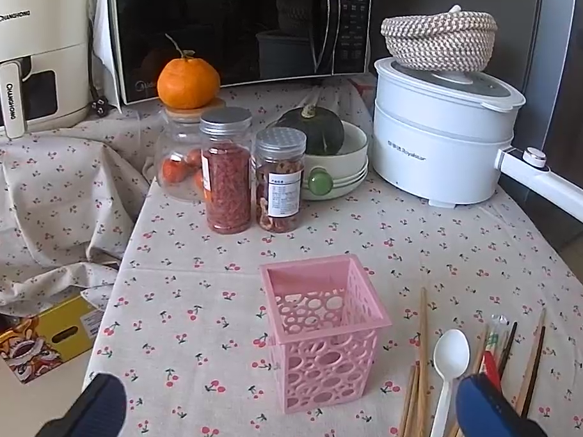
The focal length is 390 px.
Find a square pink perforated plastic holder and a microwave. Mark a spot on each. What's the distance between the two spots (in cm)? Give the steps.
Square pink perforated plastic holder: pixel (326, 313), depth ≈ 33.3 cm
Microwave: pixel (262, 7), depth ≈ 52.4 cm
Offset across the image ≈ 45.5 cm
Depth offset = 52.4 - 33.3 = 19.1 cm
Distance = √(offset across the image² + depth offset²) = √(45.5² + 19.1²) = 49.3 cm
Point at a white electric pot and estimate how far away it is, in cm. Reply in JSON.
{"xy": [443, 128], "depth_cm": 46.5}
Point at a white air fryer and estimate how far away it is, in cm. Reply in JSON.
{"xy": [23, 27], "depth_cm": 40.3}
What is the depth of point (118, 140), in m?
0.568
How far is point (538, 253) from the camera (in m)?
0.477
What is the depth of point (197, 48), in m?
0.525
